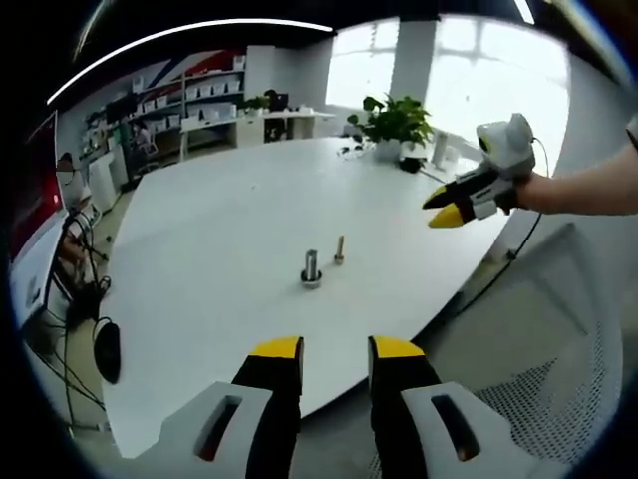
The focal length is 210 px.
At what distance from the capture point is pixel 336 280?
14.59 inches

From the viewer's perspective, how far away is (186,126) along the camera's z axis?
193.0 cm

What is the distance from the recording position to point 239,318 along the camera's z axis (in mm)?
289

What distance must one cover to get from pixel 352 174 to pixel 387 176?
0.497 ft

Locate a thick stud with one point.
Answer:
(310, 266)

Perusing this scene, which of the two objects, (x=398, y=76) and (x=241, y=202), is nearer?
(x=241, y=202)

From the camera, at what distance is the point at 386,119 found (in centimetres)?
84.2

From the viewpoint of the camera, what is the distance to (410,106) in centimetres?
80.2

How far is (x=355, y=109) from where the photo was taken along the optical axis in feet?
11.364

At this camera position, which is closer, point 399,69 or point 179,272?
point 179,272

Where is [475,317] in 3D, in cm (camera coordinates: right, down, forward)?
(26.7, 13.9, 31.0)

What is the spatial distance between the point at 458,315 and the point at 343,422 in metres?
0.266

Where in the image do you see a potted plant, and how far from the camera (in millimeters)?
(391, 121), 837 millimeters

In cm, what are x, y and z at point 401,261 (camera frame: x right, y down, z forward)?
(14.6, 3.9, 42.6)

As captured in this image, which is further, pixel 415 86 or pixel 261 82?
pixel 261 82

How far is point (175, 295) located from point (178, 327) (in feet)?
0.226

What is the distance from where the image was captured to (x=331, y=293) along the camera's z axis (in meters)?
0.347

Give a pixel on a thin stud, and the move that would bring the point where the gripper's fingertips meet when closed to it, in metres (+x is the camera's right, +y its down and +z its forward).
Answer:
[339,249], offset (0.017, -0.038, 0.264)

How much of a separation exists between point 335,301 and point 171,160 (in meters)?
4.686

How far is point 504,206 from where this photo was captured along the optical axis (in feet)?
0.696
